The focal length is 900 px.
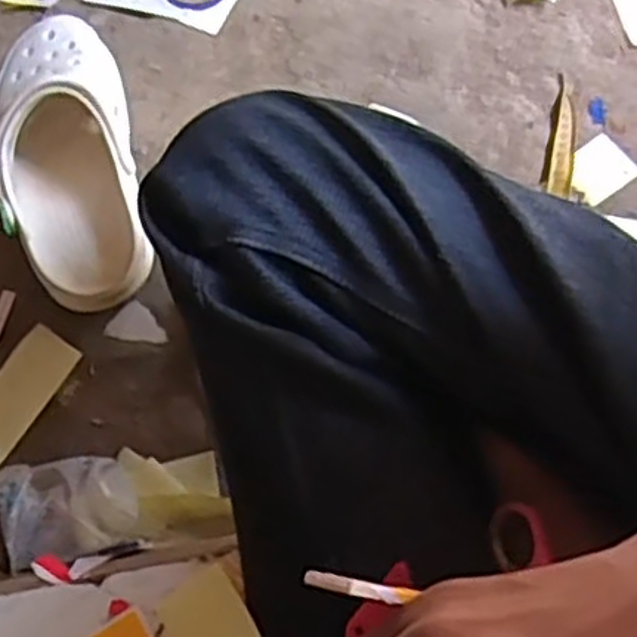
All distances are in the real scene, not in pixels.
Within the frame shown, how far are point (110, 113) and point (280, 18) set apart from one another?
0.548 ft

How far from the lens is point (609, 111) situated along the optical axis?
2.305ft

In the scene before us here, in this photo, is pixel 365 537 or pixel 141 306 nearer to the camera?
pixel 365 537

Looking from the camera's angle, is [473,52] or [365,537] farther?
[473,52]

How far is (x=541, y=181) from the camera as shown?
686mm

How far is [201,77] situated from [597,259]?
0.41 m

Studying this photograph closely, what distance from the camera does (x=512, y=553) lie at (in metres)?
0.43

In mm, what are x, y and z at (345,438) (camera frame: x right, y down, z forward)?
(13, 58, 434)

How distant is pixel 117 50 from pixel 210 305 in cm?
38.2

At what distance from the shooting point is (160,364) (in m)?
0.63

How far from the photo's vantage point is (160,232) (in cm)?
44.3

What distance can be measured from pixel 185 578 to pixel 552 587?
0.29m

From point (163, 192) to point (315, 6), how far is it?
0.36 m

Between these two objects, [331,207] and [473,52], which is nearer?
[331,207]

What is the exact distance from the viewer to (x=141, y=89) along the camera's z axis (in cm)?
71.2

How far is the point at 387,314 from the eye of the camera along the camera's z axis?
1.387 ft

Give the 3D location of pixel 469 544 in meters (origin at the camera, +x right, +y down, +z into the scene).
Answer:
(0.073, 0.110, 0.439)

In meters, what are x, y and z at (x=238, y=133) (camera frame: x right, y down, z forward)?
(-0.039, -0.091, 0.441)

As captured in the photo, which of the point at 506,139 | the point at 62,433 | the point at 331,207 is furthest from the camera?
the point at 506,139

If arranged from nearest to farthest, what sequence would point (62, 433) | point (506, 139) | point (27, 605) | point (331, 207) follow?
point (331, 207) → point (27, 605) → point (62, 433) → point (506, 139)

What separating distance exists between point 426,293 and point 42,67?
0.40 m

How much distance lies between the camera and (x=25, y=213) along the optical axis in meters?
0.66

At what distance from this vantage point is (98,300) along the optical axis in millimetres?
613
